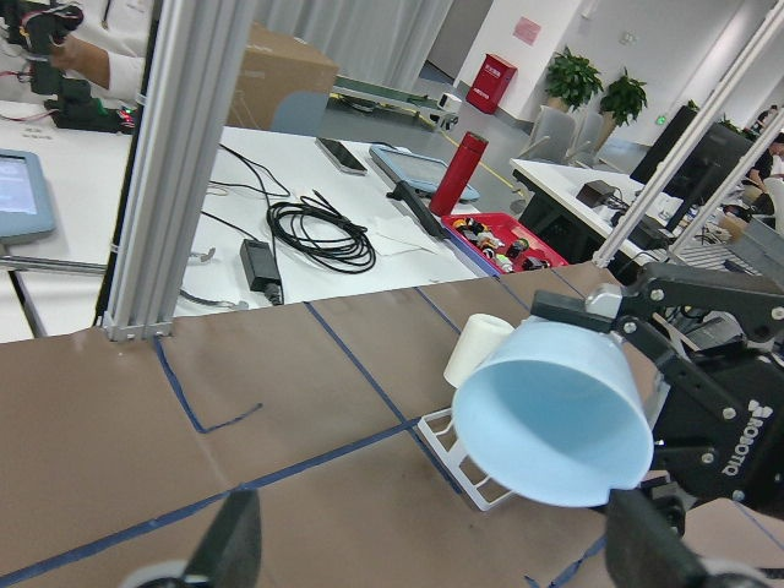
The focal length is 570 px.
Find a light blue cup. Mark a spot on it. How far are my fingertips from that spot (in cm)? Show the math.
Where the fingertips would meet: pixel (439, 499), depth ≈ 16.0 cm
Light blue cup: pixel (548, 415), depth ≈ 30.8 cm
Ahead = object depth - fingertip depth = 30.8 - 16.0 = 14.8 cm
Right of the fingertips ≈ 7.0 cm
Down from the fingertips ≈ 0.8 cm
Distance = √(ahead² + right² + down²) = √(14.8² + 7.0² + 0.8²) = 16.4 cm
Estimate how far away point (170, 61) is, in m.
0.445
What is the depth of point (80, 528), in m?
0.453
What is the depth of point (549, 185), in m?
2.159
